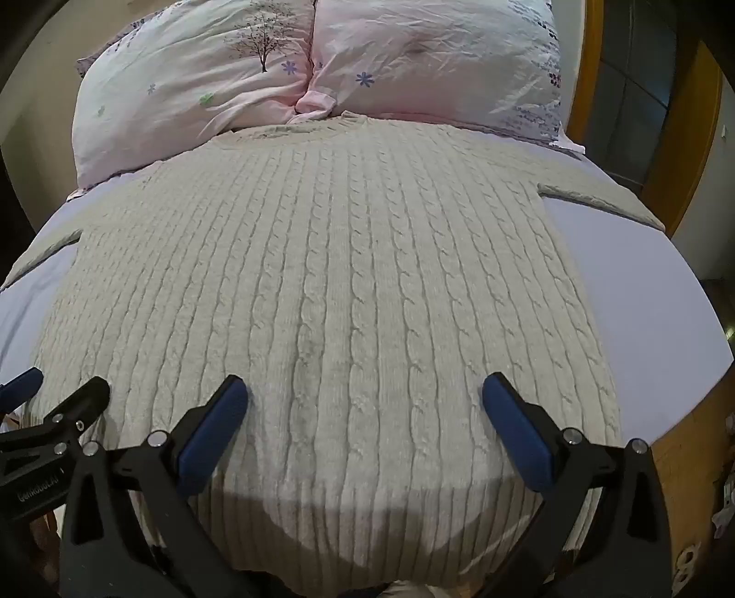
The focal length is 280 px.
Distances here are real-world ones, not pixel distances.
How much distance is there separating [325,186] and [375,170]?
0.163ft

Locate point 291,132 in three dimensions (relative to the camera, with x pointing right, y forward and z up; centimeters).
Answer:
(-10.3, 31.6, 22.3)

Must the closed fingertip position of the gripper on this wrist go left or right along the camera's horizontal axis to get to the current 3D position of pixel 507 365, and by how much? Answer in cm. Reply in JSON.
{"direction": "right", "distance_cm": 6.1}

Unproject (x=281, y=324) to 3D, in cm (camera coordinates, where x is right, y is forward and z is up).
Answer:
(-4.1, 12.7, -1.1)

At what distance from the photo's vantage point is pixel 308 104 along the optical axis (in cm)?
33.2

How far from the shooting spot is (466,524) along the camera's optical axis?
0.072 meters

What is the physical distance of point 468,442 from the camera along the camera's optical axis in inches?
3.65

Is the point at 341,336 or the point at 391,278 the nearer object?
the point at 341,336

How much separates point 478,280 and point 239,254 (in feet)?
0.463

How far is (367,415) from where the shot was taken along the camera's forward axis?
3.98 inches

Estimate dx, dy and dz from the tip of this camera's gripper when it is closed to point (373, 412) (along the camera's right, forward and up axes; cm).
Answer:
(0.1, -2.7, -0.6)

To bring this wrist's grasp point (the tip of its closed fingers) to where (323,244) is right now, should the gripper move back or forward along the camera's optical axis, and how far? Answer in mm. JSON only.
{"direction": "forward", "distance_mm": 33}

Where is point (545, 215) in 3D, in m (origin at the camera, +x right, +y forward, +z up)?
(0.145, 0.191, 0.070)

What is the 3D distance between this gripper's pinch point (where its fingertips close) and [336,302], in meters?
0.040

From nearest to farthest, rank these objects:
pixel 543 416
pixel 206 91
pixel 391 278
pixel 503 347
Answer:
pixel 543 416 < pixel 503 347 < pixel 391 278 < pixel 206 91

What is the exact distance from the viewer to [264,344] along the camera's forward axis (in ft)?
0.393

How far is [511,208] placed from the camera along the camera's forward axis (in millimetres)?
194

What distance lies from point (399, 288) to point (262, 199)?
13.3 centimetres

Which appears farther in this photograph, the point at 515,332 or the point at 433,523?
the point at 515,332

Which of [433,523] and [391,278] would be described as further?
[391,278]

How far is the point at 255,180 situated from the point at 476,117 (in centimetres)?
33.8

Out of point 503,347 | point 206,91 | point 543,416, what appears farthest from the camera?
point 206,91

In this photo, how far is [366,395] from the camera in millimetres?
106

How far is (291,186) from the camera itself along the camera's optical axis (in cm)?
20.8

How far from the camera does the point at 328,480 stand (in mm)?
85

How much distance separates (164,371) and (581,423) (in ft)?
0.642

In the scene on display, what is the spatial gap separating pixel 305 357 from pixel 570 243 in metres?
0.205
